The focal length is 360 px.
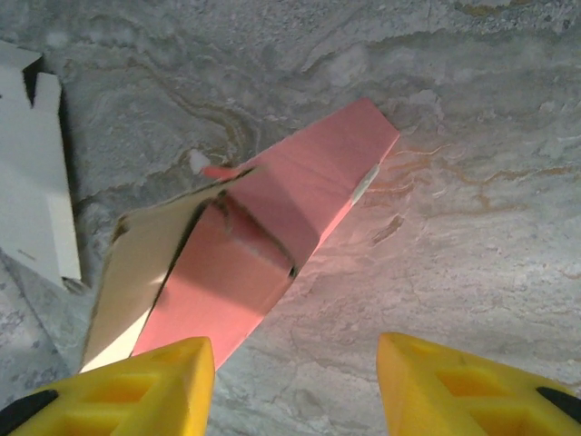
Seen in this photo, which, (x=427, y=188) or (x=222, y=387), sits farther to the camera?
(x=222, y=387)

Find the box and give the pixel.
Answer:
[272, 228]

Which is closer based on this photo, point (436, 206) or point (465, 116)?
point (465, 116)

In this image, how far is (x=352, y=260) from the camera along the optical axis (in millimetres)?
226

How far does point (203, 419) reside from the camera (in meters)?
0.086

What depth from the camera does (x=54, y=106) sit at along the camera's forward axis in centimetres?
32.3

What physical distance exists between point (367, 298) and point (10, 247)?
466 mm

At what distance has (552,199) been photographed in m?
0.158

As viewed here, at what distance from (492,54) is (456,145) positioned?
4.1 centimetres

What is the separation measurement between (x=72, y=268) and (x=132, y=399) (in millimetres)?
401

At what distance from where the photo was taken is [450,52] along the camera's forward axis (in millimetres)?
159

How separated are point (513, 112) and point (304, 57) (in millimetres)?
108

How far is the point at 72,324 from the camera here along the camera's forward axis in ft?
1.715

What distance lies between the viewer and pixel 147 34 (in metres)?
0.250

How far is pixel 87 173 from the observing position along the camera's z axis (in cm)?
35.4

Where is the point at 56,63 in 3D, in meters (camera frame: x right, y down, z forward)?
(-0.213, -0.140, 0.317)

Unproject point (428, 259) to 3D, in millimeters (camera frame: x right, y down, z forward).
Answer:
(77, 23, 199)

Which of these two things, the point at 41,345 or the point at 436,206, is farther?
the point at 41,345
